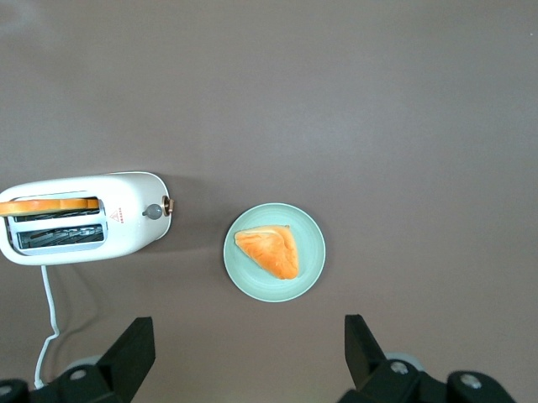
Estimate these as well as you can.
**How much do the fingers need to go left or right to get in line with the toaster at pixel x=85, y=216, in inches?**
Approximately 10.9 in left.

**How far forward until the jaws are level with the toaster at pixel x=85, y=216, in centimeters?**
Estimated 33.2 cm.

